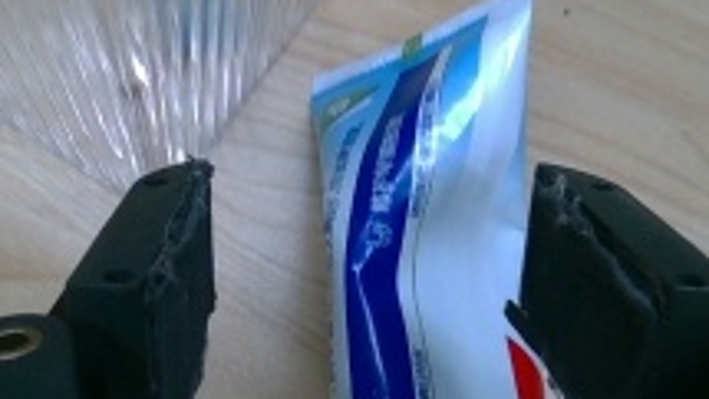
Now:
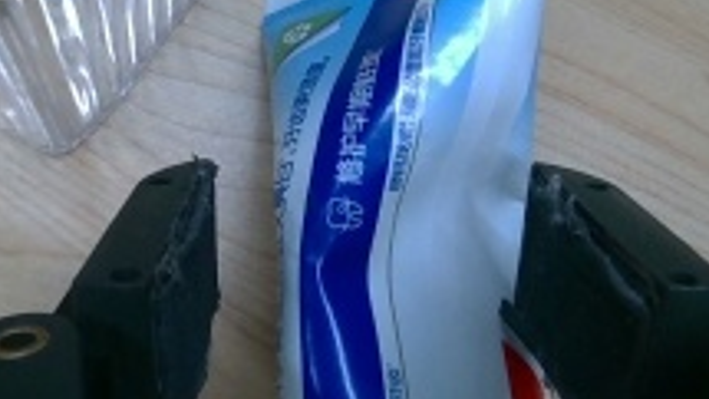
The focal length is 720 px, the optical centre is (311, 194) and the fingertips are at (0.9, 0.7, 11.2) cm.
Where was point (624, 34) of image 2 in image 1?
[610, 101]
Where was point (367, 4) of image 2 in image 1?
[392, 82]
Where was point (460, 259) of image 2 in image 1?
[471, 273]
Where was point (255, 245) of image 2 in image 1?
[310, 275]
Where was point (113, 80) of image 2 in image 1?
[197, 147]
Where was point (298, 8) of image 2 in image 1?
[338, 87]
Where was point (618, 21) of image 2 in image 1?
[604, 90]
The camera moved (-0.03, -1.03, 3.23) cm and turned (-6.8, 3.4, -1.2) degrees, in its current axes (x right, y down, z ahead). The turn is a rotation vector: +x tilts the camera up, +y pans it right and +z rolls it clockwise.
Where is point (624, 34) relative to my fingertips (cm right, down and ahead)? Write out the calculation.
In image 1: (610, 101)
Lens distortion: small
Corrected for the turn = (610, 101) rotated by (6.8, -3.4, 1.2) degrees = (570, 21)
Shift in x = 570 − 624 = -54 px
Pixels from centre = 570 − 311 = 259 px
Depth = (focal length × move right − pixels from centre × move ahead) / shift = (720 × (-0.03) − 259 × 3.23) / (-54) = (-21.6 − 836.57) / (-54) = -858.17 / (-54) = 15.9 cm
Right of the camera = (x − centre x) × depth / focal length = (624 − 311) × 15.9 / 720 = 6.9 cm
Down from the camera = (y − centre y) × depth / focal length = (34 − 194) × 15.9 / 720 = -3.5 cm
Offset = (right, down, depth) − fingertips = (6.9, -3.5, 15.9) − (0.9, 0.7, 11.2) = (6.0, -4.2, 4.7) cm
Between the fingers? no
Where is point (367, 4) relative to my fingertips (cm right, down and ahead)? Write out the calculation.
In image 1: (392, 82)
Lens distortion: small
Corrected for the turn = (392, 82) rotated by (6.8, -3.4, 1.2) degrees = (354, -5)
Shift in x = 354 − 367 = -13 px
Pixels from centre = 354 − 311 = 43 px
Depth = (focal length × move right − pixels from centre × move ahead) / shift = (720 × (-0.03) − 43 × 3.23) / (-13) = (-21.6 − 138.89) / (-13) = -160.49 / (-13) = 12.3 cm
Right of the camera = (x − centre x) × depth / focal length = (367 − 311) × 12.3 / 720 = 1.0 cm
Down from the camera = (y − centre y) × depth / focal length = (4 − 194) × 12.3 / 720 = -3.2 cm
Offset = (right, down, depth) − fingertips = (1.0, -3.2, 12.3) − (0.9, 0.7, 11.2) = (0.1, -3.9, 1.1) cm
Between the fingers? no
